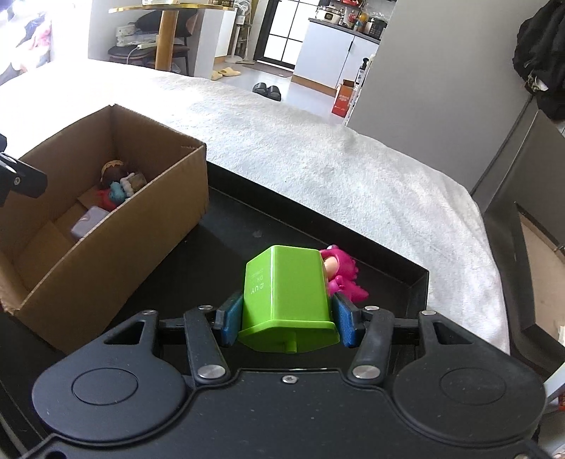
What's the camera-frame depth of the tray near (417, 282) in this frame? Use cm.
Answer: roughly 27.5 centimeters
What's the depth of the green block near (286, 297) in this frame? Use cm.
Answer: roughly 11.3 centimeters
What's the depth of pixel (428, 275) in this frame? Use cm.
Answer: roughly 25.9 centimeters
